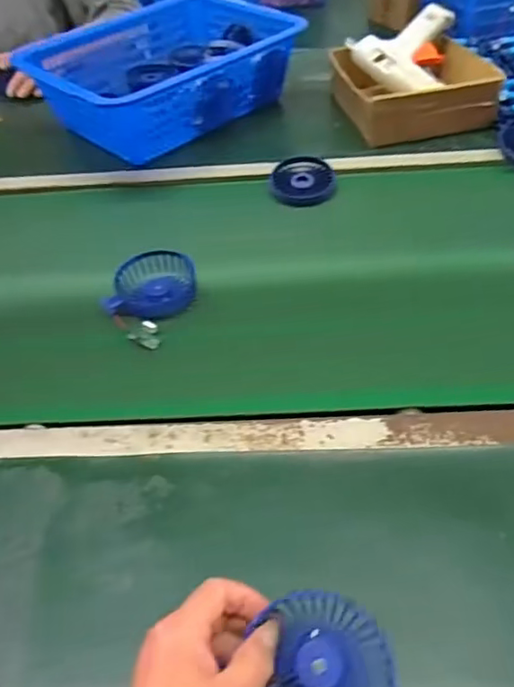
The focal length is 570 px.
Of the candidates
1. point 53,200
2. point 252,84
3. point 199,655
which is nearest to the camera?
point 199,655

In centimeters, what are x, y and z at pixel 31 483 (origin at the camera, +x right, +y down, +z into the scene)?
(-19.6, 12.2, 49.6)

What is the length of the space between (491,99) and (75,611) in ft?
2.666

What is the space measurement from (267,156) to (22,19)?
60.7 centimetres

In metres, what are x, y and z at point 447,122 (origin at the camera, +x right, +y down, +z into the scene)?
(0.273, -0.316, 0.819)

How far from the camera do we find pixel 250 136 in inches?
37.26

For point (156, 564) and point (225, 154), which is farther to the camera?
point (225, 154)

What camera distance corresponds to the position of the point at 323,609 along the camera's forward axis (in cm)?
35.0

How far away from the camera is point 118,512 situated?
18.71 inches

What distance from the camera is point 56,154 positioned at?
1.054 metres

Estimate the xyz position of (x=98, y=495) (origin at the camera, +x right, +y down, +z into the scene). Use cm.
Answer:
(-13.5, 13.0, 48.6)

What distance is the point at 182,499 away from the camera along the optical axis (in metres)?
0.466

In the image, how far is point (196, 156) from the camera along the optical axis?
0.897 m

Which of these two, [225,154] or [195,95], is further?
[225,154]

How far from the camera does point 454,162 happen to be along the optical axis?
0.788 metres

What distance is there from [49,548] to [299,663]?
227 millimetres

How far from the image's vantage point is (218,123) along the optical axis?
89.2 cm

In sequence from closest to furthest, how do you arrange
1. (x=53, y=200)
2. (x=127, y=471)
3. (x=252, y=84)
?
(x=127, y=471) < (x=252, y=84) < (x=53, y=200)

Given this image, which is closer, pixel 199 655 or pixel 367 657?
pixel 199 655

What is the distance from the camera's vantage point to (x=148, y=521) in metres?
0.462

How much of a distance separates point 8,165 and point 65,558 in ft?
2.697

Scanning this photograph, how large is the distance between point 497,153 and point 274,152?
0.346 m

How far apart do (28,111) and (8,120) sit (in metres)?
0.038
